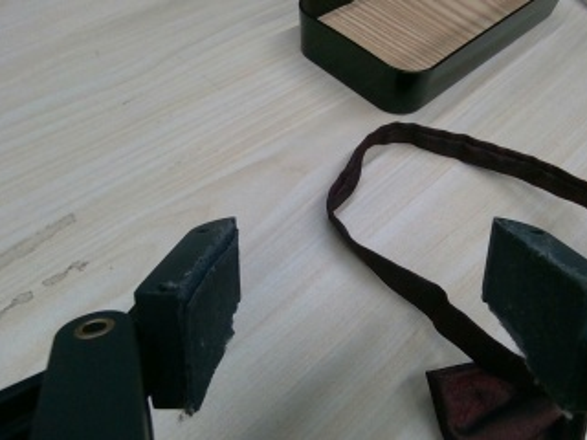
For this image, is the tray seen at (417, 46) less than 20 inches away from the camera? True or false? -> True.
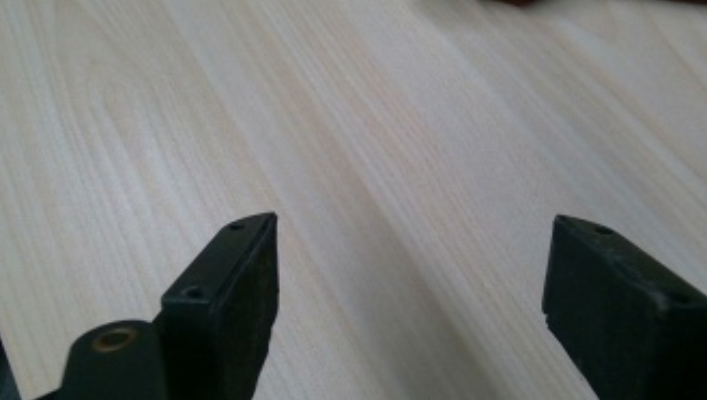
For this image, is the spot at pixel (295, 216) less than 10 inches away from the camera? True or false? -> True.
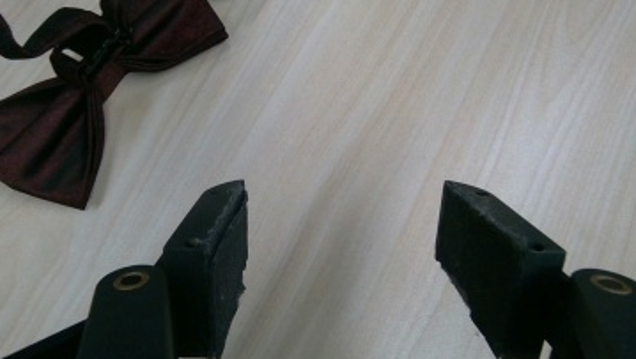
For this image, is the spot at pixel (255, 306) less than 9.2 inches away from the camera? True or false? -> True.
